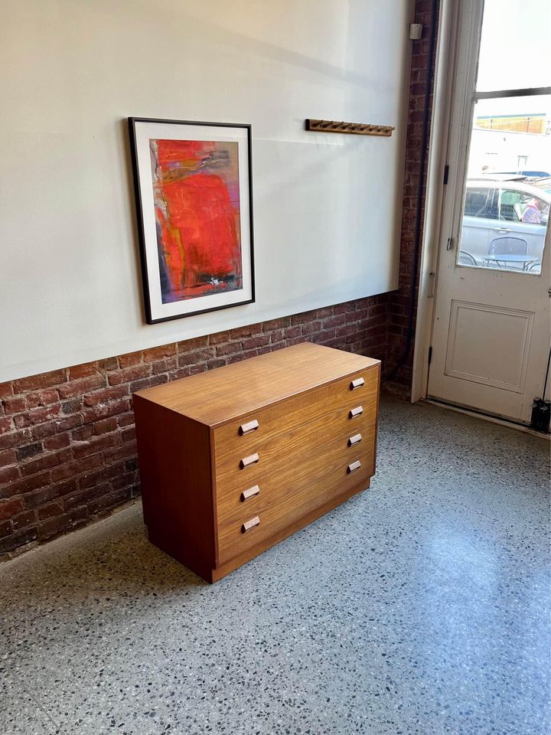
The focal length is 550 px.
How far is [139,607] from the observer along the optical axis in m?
2.16

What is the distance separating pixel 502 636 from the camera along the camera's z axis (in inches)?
79.9

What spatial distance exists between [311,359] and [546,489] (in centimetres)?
147

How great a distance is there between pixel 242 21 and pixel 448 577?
2683mm

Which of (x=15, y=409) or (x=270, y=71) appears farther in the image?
(x=270, y=71)

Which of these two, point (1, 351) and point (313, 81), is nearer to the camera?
point (1, 351)

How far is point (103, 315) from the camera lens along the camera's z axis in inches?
95.0

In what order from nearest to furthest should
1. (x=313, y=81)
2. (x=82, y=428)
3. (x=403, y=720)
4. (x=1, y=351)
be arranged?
(x=403, y=720), (x=1, y=351), (x=82, y=428), (x=313, y=81)

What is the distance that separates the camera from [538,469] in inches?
125

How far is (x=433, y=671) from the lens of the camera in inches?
74.2

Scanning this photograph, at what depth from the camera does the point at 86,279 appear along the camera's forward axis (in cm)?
233

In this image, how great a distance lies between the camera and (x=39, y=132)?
81.3 inches

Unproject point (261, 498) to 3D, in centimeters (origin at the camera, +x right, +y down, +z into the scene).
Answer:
(-6, 56, 234)

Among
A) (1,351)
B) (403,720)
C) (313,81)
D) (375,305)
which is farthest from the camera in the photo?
(375,305)

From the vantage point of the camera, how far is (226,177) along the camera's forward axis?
2.68 metres

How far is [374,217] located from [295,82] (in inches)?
41.0

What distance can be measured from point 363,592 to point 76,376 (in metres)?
1.54

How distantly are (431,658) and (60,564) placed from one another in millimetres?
1565

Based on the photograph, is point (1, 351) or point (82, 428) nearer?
point (1, 351)

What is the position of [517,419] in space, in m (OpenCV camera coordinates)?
(1.63, 0.35, 3.70)

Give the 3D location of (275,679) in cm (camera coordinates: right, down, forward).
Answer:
(0, 105, 185)

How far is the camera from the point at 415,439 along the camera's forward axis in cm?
354

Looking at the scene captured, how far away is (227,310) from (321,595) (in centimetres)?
146
